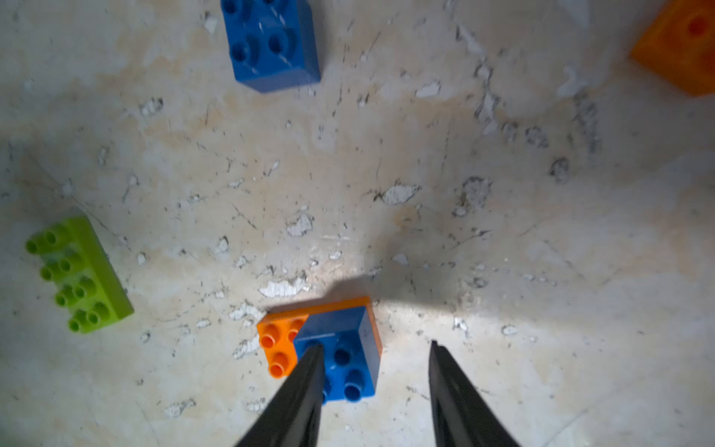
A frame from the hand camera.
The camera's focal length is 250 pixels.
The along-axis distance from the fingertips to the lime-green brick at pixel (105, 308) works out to 4.9 cm.
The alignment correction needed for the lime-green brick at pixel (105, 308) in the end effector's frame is 16.0 cm left and 2.5 cm down.
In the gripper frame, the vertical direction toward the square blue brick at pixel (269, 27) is up.
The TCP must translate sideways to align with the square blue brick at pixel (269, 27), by 4.0 cm left.
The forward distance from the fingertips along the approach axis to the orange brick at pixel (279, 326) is 3.1 cm.
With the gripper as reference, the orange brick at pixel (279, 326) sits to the left.
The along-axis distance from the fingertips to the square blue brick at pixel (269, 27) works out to 5.7 cm.
